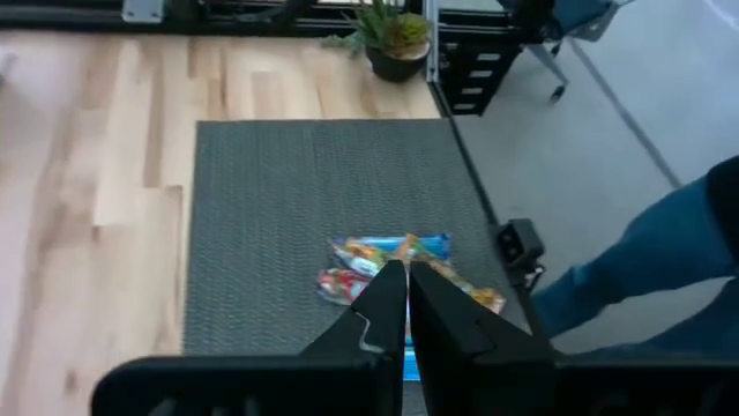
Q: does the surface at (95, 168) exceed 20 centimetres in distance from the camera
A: yes
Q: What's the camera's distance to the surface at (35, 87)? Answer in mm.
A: ~467 millimetres
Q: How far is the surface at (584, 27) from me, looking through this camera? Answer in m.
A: ~1.771 metres
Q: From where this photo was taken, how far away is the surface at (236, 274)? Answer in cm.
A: ~39.2 centimetres
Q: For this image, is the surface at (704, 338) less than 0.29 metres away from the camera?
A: no
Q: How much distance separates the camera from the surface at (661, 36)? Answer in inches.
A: ~100.7 inches
